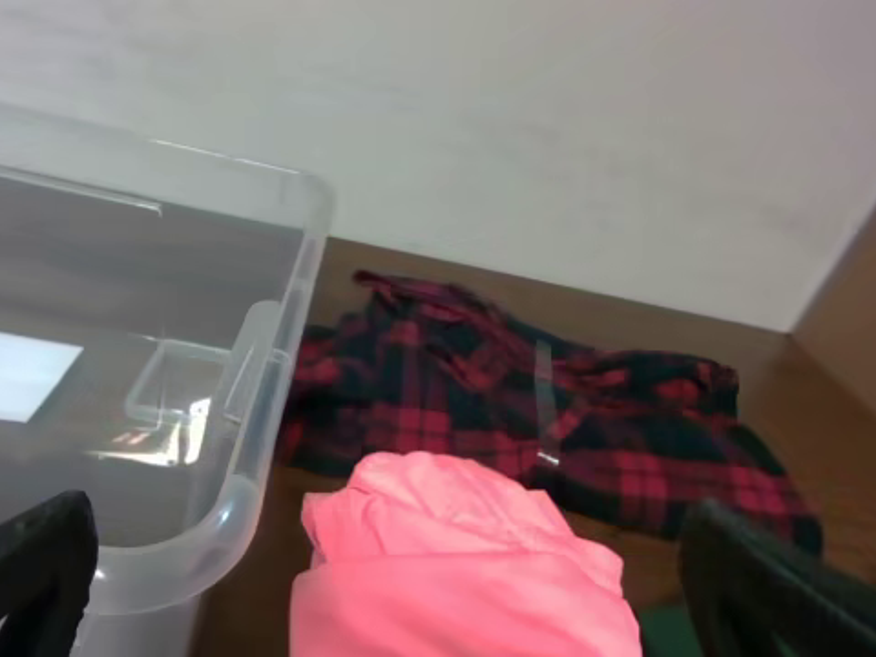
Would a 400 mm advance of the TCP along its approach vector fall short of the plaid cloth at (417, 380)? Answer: No.
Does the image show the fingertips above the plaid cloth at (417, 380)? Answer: No.
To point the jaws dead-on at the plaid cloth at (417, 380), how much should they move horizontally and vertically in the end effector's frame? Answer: Right by 18 mm; down by 109 mm.
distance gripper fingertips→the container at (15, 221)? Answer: About 356 mm.
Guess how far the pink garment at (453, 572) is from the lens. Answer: About 248 mm.
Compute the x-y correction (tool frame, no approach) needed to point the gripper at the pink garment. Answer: Right by 28 mm; down by 126 mm.
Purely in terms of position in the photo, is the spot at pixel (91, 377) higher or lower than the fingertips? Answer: Higher.
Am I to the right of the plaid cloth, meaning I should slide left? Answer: No.
